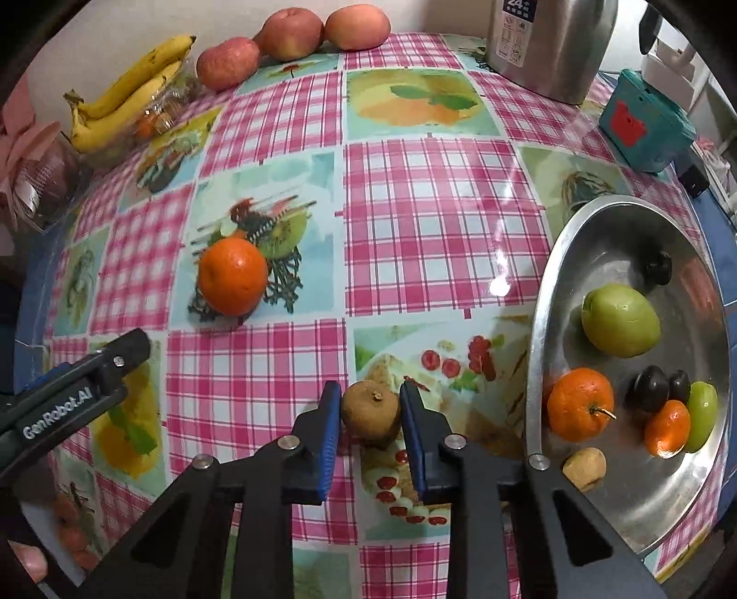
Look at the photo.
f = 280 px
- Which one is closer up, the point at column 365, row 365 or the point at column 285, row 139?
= point at column 365, row 365
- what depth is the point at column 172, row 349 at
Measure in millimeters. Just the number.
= 150
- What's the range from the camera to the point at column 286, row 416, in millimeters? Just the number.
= 134
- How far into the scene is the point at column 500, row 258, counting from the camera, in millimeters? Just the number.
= 141
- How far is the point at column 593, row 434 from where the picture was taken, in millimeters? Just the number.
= 91
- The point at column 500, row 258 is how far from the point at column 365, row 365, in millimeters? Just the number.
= 92
